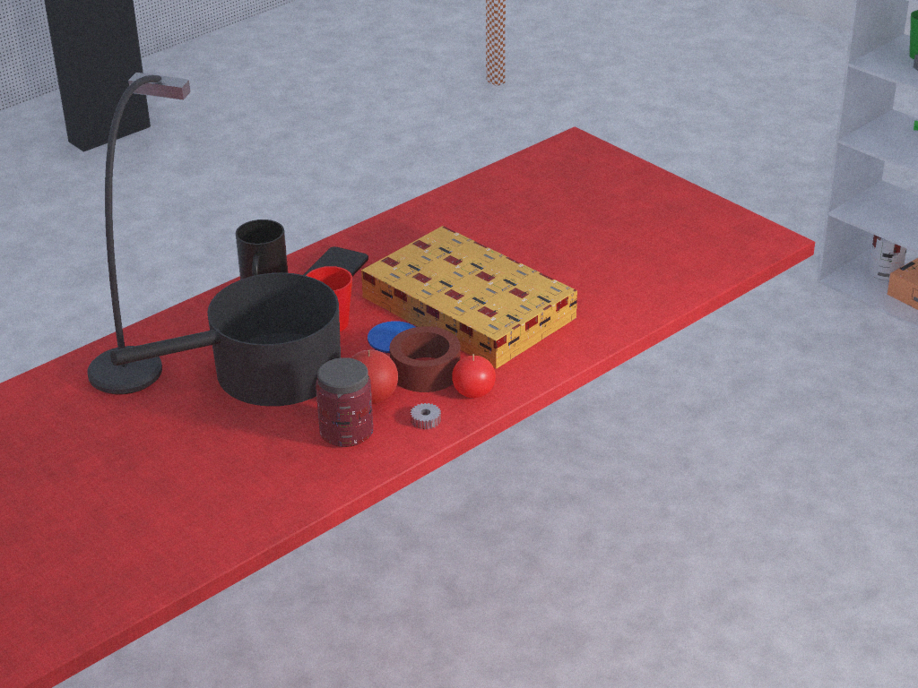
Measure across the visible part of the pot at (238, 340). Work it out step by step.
Actual size: about 29.5 cm
Opposite edges: (144, 344), (339, 337)
Apparent size = sqrt((339 - 144)^2 + (344 - 337)^2) = 195 px
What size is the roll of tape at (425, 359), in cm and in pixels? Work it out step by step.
Actual size: about 10.5 cm
Opposite edges: (391, 359), (460, 359)
Apparent size = 460 - 391 = 69 px
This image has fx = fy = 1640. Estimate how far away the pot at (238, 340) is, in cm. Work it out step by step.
Distance = focal length * actual size / apparent size = 1640 * 29.5 / 195 = 248.1 cm
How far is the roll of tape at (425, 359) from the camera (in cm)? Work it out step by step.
Distance = focal length * actual size / apparent size = 1640 * 10.5 / 69 = 249.6 cm
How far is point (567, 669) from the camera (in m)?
3.210
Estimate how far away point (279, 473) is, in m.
2.356
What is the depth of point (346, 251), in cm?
283.5
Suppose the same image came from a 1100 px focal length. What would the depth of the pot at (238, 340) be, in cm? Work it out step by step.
Distance = focal length * actual size / apparent size = 1100 * 29.5 / 195 = 166.4 cm
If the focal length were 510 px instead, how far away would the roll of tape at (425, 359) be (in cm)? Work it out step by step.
Distance = focal length * actual size / apparent size = 510 * 10.5 / 69 = 77.6 cm
